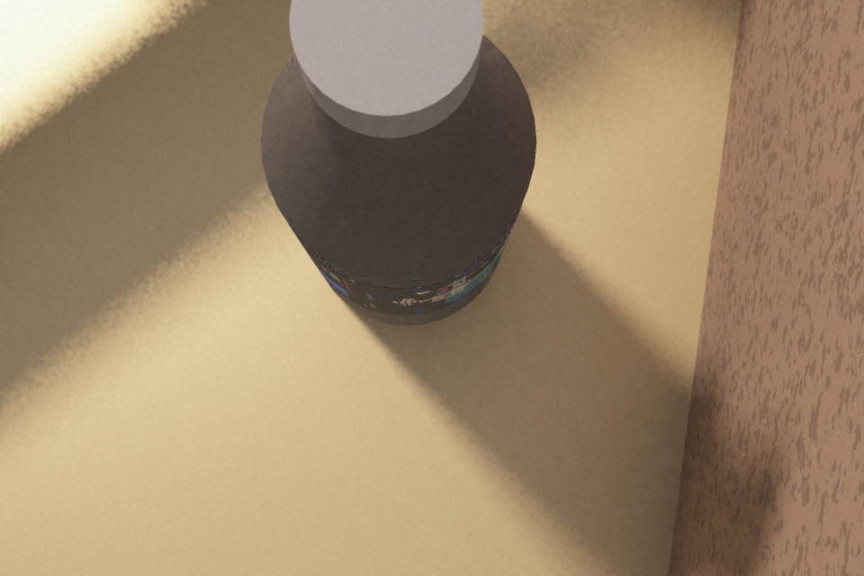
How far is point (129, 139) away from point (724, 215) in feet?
0.607

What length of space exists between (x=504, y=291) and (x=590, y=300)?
2.7cm

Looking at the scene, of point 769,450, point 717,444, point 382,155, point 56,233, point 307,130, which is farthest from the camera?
point 56,233

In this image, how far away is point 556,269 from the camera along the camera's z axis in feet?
1.494

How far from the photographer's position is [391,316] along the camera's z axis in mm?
422

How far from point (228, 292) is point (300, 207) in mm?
153

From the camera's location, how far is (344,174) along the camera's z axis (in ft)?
0.924

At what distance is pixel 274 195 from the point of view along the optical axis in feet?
1.038

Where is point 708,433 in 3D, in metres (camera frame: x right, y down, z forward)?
(0.078, 0.041, 0.414)

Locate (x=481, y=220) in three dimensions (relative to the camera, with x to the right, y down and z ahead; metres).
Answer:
(0.010, -0.014, 0.307)

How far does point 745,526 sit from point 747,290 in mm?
69

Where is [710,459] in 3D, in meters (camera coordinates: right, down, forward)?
(0.077, 0.047, 0.406)

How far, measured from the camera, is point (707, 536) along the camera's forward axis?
39.4 cm

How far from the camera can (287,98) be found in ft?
0.983

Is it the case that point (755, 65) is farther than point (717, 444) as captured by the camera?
Yes

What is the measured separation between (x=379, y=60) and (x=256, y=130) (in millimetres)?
239

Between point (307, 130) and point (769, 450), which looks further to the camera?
point (769, 450)

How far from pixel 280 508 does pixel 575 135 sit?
147 mm

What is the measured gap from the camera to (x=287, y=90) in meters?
0.302

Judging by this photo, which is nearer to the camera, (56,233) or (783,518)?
(783,518)

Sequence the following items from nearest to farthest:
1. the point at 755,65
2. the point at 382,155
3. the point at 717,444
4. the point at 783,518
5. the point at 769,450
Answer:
the point at 382,155 → the point at 783,518 → the point at 769,450 → the point at 717,444 → the point at 755,65

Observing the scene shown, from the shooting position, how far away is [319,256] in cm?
33.0

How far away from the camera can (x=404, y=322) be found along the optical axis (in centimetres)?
44.1
